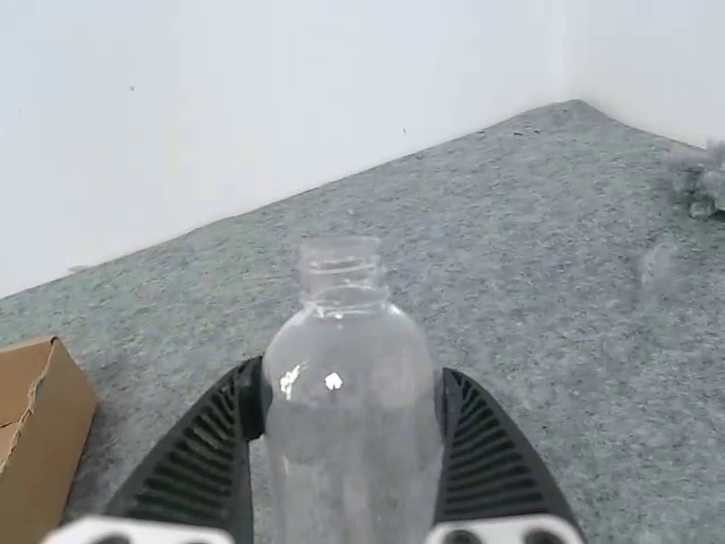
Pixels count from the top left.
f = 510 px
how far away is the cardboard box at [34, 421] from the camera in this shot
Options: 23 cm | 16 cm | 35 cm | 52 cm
23 cm
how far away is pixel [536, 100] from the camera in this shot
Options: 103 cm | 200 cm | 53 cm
53 cm
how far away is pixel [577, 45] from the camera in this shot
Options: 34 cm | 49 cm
49 cm
